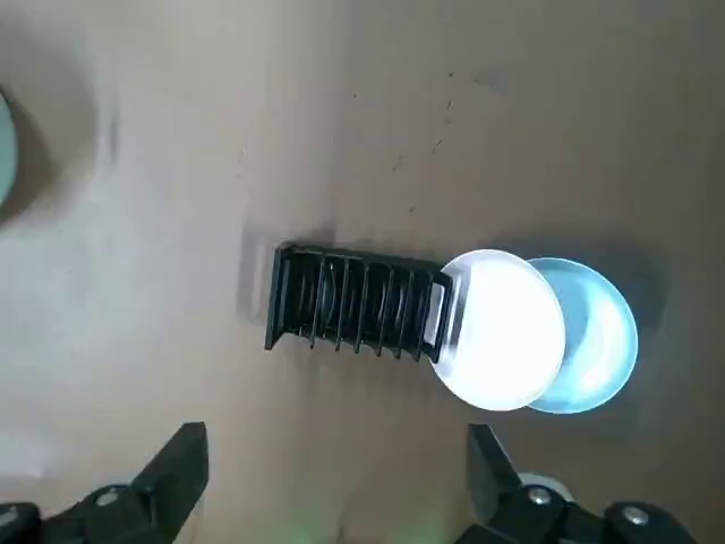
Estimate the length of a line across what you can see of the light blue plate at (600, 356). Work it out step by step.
Actual size ≈ 17.1 cm
Edge pixels: (583, 264), (583, 410)
Apparent size = 410 − 264 = 146 px
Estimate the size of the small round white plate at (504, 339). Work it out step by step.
Actual size ≈ 18.1 cm
Edge pixels: (493, 409), (509, 254)
Apparent size = √((509 − 493)² + (409 − 254)²) = 156 px
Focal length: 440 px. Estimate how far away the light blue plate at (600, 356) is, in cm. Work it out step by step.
Distance from the camera = focal length × actual size ÷ apparent size = 440 × 17.1 ÷ 146 = 51.5 cm
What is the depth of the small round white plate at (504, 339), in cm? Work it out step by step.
Distance from the camera = focal length × actual size ÷ apparent size = 440 × 18.1 ÷ 156 = 51.1 cm
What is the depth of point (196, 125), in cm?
53.4
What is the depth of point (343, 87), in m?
0.534
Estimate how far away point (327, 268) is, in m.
0.533
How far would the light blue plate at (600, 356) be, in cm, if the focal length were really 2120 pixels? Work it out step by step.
Distance from the camera = focal length × actual size ÷ apparent size = 2120 × 17.1 ÷ 146 = 248.3 cm
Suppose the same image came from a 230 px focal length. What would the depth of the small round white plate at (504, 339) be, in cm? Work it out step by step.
Distance from the camera = focal length × actual size ÷ apparent size = 230 × 18.1 ÷ 156 = 26.7 cm
